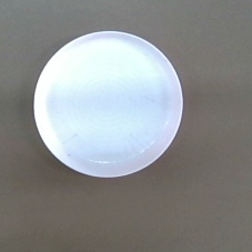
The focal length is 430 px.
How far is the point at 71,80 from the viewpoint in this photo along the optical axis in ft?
1.74

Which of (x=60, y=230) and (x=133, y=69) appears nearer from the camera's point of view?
(x=133, y=69)

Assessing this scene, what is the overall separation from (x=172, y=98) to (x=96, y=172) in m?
0.13

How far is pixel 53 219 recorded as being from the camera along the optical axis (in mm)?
579

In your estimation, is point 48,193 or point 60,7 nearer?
point 60,7

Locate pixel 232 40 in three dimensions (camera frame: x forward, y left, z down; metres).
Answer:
(0.549, -0.131, -0.107)

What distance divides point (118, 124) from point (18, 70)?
0.14 meters

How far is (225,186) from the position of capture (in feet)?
1.95

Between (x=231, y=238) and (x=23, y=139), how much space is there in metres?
0.32

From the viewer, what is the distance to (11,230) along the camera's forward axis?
22.68 inches

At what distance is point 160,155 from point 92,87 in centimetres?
12.8

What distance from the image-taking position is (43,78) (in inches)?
20.39

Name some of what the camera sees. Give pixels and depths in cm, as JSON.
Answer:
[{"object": "empty pale pink plate", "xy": [108, 103], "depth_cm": 54.5}]

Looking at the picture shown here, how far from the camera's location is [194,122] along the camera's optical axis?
56.9cm

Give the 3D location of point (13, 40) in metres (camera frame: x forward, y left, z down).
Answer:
(0.519, 0.139, -0.106)

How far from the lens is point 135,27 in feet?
1.75

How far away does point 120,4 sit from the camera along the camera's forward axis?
52.4 centimetres
